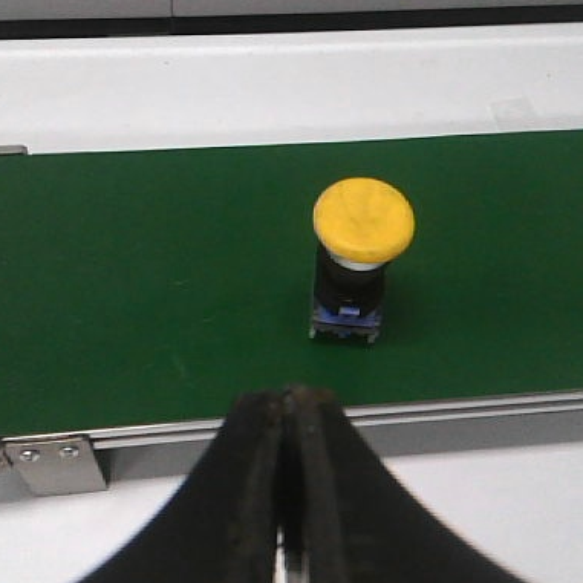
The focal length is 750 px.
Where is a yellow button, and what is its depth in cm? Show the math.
Position in the image: (363, 218)
Endpoints: (314, 220), (413, 220)
Span in pixels = 413 − 314 = 99 px
True span ≈ 3.7 cm
Distance = focal length × true span / span in pixels = 750 × 3.7 / 99 = 28.0 cm
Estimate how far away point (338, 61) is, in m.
0.53
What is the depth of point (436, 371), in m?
0.33
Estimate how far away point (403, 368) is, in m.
0.33
